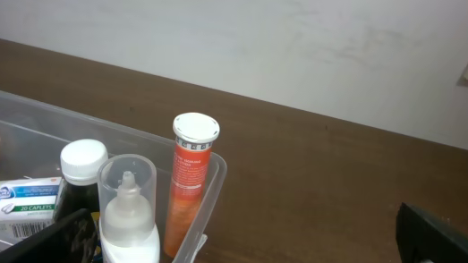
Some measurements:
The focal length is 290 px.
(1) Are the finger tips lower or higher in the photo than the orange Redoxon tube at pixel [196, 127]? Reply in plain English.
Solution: The finger tips are lower in the photo.
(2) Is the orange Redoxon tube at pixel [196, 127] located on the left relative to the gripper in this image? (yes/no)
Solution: yes
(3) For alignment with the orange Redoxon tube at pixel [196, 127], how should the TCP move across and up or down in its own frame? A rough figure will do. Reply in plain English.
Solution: Move the gripper 29 millimetres left and 25 millimetres down.
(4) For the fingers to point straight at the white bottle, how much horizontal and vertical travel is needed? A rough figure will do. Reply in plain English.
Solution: It needs 59 millimetres left and 52 millimetres down.
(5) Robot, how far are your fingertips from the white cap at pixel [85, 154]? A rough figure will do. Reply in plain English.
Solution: I'd put it at 155 millimetres.
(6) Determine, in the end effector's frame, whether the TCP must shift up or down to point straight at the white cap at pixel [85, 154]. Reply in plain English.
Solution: For pointing at the white cap at pixel [85, 154], the required vertical shift in the gripper's frame is down.
